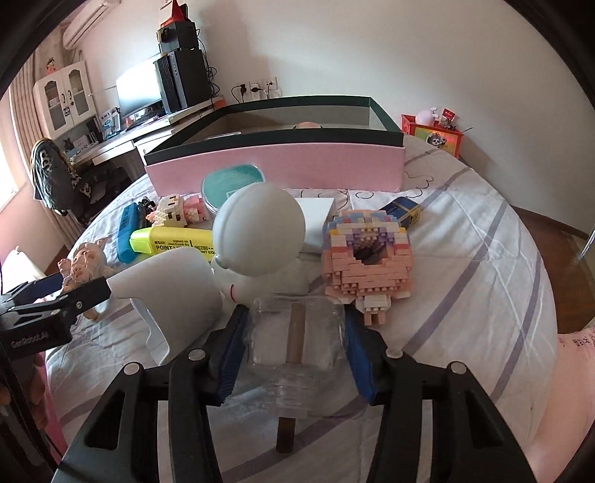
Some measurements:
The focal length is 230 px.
Operator: Does the camera see pixel <414, 383> from a shorter distance than pixel <405, 344>? Yes or no?
Robot: Yes
Operator: Camera-wise, pixel <275, 426> or pixel <434, 265>, which is closer? Answer in a sentence.
Robot: Of the two, pixel <275, 426> and pixel <434, 265>, the one nearest the camera is pixel <275, 426>.
Operator: How far back from the lens is pixel <291, 422>? Answer in a sentence.
Robot: The camera sees pixel <291, 422> at a depth of 7.6 cm.
